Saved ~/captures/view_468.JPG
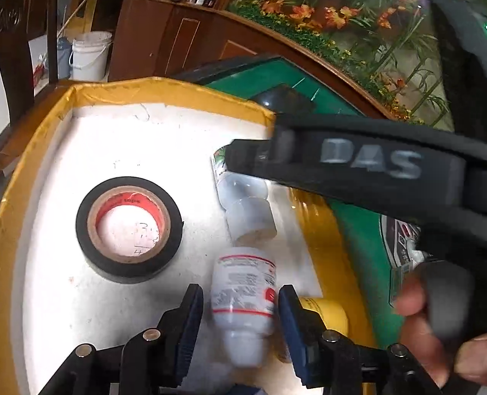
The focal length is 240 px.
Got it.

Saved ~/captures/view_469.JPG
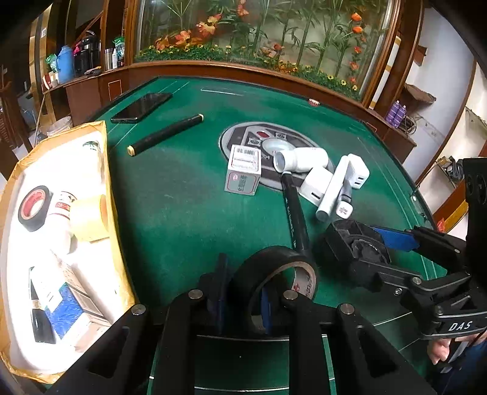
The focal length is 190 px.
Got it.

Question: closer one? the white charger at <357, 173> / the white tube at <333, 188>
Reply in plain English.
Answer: Comparing how far the white charger at <357, 173> and the white tube at <333, 188> are from the camera, the nearer is the white tube.

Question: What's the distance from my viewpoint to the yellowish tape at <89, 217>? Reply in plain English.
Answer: The z-distance from the camera to the yellowish tape at <89, 217> is 115 mm.

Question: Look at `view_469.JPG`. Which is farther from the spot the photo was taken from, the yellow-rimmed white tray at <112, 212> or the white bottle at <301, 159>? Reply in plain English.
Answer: For the yellow-rimmed white tray at <112, 212> versus the white bottle at <301, 159>, the deeper object is the white bottle.

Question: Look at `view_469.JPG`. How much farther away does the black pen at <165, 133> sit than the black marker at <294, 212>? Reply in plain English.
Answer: The additional distance from the camera to the black pen at <165, 133>, beyond the black marker at <294, 212>, is 62 mm.

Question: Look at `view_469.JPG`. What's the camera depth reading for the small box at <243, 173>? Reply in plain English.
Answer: The depth of the small box at <243, 173> is 185 mm.

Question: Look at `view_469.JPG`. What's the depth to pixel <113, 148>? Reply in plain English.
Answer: Pixel <113, 148> sits 226 mm from the camera.

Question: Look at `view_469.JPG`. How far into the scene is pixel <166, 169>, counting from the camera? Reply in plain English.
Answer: Pixel <166, 169> has a depth from the camera of 215 mm.

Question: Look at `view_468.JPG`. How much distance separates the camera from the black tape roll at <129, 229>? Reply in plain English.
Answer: The distance between the lens and the black tape roll at <129, 229> is 120 mm.

